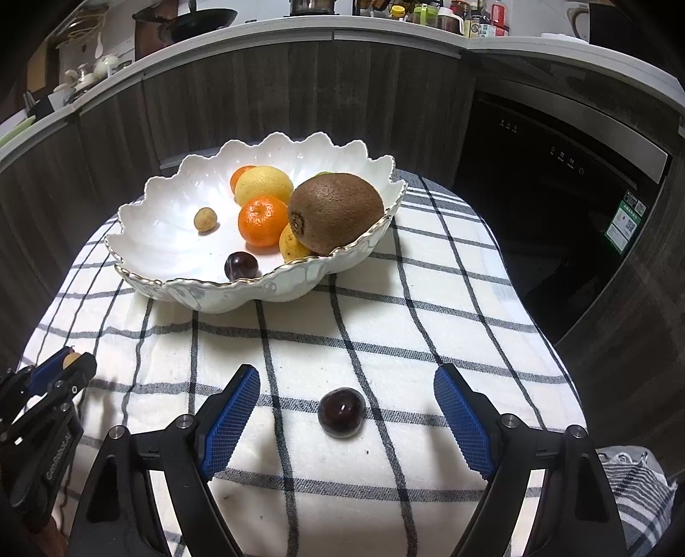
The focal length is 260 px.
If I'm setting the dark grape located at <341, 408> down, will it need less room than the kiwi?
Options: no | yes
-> yes
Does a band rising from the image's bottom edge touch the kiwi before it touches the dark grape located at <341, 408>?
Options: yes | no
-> no
